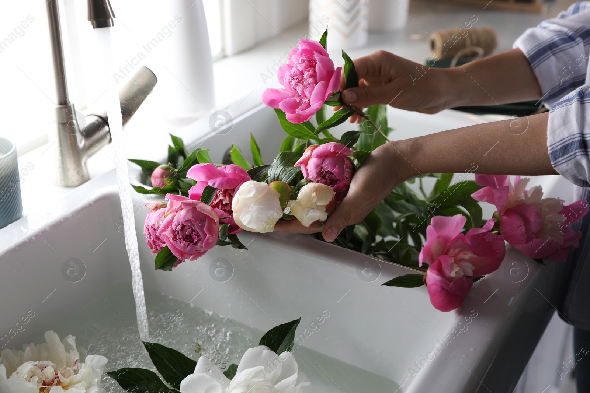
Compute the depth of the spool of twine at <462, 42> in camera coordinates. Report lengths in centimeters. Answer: 123.5 centimeters
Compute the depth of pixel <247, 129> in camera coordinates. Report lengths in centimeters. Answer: 82.9 centimeters
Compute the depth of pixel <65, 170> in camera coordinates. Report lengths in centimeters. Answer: 73.1 centimeters
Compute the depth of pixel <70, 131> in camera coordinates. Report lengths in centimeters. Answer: 71.1 centimeters
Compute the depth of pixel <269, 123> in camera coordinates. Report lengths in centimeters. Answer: 86.4 centimeters
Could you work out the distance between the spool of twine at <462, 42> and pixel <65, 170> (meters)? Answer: 0.727 meters
